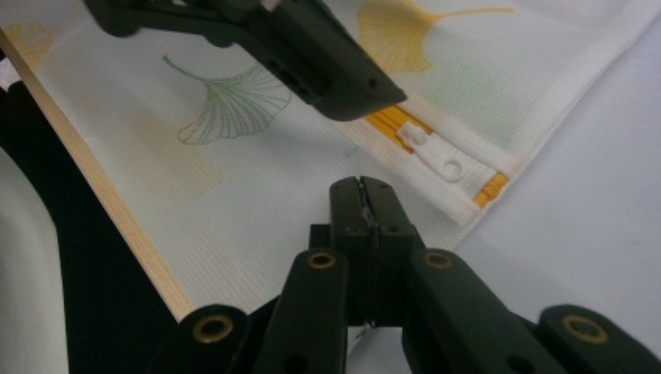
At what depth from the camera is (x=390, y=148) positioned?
0.12 meters

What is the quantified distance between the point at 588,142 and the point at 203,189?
13.5cm

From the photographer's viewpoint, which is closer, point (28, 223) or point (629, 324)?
point (629, 324)

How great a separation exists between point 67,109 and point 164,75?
0.05m

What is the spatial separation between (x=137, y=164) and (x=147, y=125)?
0.02 meters

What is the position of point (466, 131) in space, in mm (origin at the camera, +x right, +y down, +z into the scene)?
(47, -19, 116)

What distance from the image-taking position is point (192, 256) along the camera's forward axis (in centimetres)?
12.0

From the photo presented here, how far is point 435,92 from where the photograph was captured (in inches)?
4.92

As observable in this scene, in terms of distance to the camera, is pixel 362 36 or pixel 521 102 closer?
pixel 521 102

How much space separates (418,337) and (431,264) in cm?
1.4

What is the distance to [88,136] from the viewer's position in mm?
146

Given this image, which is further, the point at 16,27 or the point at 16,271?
the point at 16,271

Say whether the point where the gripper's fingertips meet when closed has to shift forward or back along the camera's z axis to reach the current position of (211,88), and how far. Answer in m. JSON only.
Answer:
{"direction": "forward", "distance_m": 0.032}

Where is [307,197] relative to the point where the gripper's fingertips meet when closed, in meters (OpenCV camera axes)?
(-0.017, -0.003, 0.008)

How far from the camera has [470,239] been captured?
10.6 centimetres

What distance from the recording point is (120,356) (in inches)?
6.88

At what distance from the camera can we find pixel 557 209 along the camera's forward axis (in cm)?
10.5

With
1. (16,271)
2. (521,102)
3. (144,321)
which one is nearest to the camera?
(521,102)

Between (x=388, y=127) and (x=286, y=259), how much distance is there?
0.193 ft

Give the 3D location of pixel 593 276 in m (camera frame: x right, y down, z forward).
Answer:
(0.076, 0.026, 0.097)

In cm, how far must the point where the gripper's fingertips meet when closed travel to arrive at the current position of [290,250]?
2.7

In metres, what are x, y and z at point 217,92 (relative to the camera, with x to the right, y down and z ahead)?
(-0.047, -0.040, 0.143)

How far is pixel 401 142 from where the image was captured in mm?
118

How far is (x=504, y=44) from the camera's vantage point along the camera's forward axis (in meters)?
0.13

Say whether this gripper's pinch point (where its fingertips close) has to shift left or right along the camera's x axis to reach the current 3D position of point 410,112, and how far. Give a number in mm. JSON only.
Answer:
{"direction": "right", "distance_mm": 20}

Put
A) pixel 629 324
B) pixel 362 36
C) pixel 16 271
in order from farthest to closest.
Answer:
pixel 16 271 > pixel 362 36 > pixel 629 324

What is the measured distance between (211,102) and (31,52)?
11.1 centimetres
